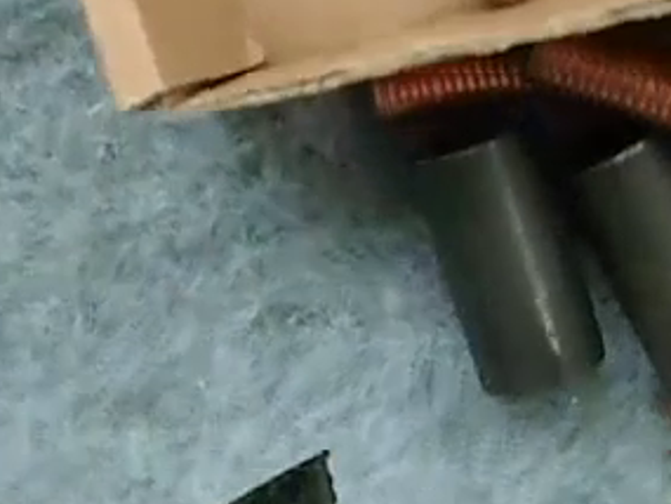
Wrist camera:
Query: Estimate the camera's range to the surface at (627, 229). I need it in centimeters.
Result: 13.8
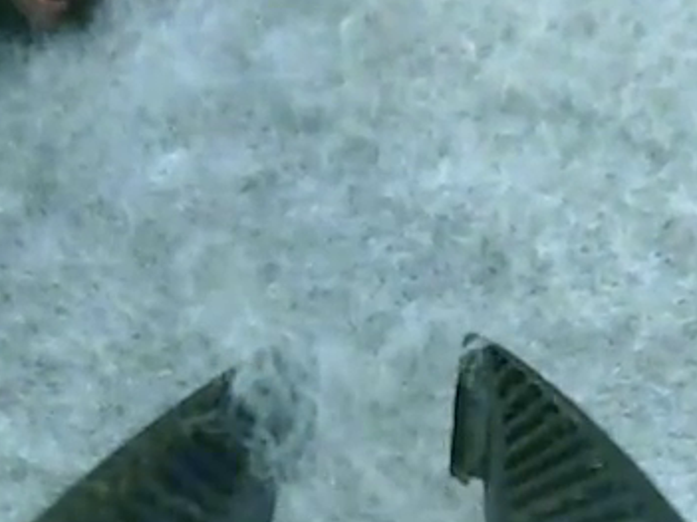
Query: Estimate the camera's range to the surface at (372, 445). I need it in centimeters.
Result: 14.5
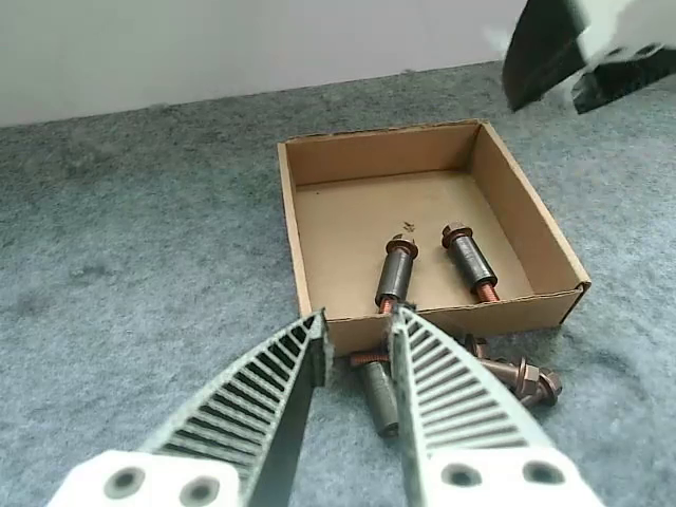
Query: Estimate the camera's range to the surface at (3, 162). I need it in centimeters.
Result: 39.6
